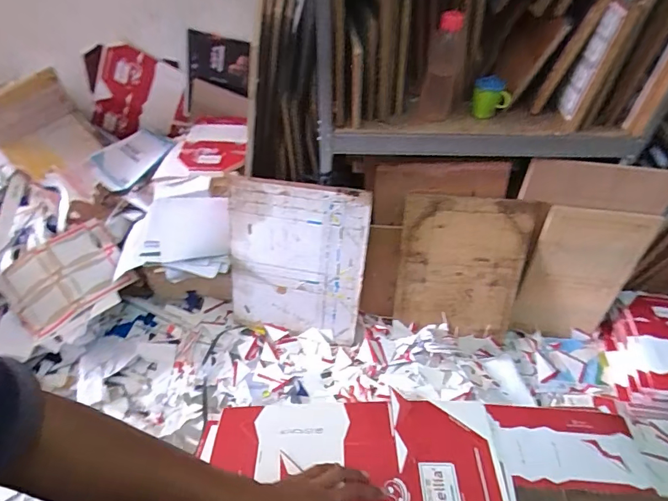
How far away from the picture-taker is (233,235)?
1.551 metres

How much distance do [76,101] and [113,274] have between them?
3.008 feet

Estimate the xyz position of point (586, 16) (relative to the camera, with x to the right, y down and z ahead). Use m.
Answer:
(0.621, -0.574, 1.109)

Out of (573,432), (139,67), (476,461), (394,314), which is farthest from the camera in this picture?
(139,67)

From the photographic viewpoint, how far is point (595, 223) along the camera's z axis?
140.1cm

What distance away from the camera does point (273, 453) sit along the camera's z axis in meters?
0.595

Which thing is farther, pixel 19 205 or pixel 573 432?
pixel 19 205

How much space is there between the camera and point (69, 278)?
5.242ft

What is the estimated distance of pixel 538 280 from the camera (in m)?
1.524

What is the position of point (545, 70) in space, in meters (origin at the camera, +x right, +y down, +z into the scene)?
(0.561, -0.475, 1.185)

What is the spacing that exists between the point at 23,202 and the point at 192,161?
72.8cm

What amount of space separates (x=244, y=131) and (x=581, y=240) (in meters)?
1.372

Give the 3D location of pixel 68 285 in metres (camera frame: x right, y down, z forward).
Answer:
(-1.000, 0.131, 1.574)

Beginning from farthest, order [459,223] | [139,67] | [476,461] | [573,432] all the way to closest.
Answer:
[139,67]
[459,223]
[573,432]
[476,461]

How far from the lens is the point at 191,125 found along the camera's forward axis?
2.026m

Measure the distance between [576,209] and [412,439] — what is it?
3.588ft

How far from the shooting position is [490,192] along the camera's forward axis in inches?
54.16

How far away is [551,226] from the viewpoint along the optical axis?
4.621 ft

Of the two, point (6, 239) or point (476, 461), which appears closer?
point (476, 461)

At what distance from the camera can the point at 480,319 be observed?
1565 mm

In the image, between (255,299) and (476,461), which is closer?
(476,461)

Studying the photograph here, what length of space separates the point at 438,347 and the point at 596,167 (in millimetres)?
756

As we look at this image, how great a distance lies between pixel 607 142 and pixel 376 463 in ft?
3.758
